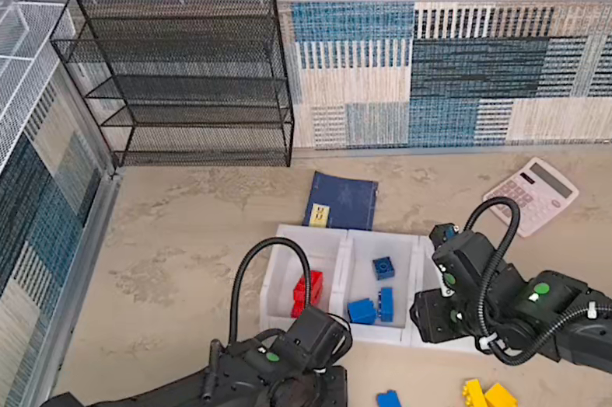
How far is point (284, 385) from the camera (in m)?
0.633
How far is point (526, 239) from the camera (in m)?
1.080
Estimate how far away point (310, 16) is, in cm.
102.7
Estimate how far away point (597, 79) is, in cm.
114.1
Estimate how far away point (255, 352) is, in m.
0.649
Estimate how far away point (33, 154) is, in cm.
100.3
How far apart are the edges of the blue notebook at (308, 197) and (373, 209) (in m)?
0.127
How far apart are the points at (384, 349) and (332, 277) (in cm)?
14.2
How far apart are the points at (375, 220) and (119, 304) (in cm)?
47.5
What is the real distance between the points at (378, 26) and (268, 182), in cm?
37.3
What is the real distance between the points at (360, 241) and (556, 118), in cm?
51.9
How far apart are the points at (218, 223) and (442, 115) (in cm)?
49.7
